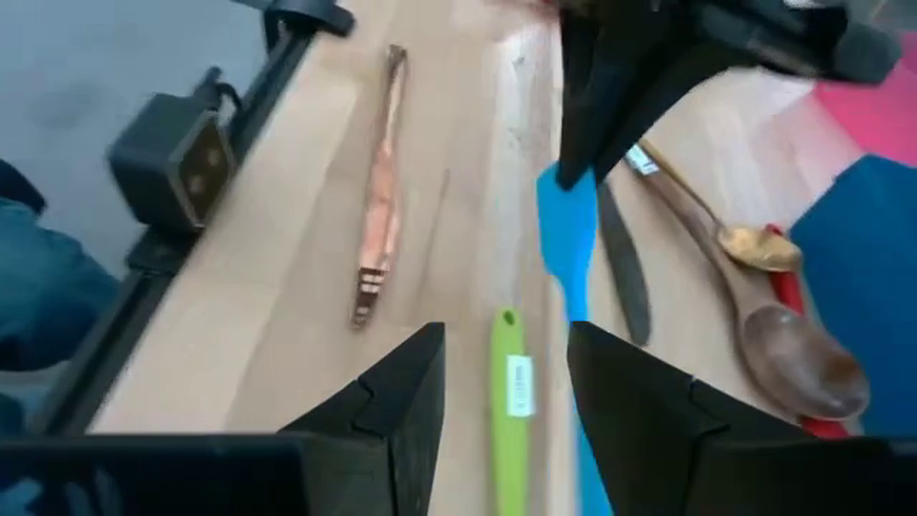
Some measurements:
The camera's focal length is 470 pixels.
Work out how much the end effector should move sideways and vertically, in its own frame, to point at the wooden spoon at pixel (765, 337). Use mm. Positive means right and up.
(+164, -79)
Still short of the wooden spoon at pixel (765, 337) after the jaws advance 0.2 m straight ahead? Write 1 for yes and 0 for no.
0
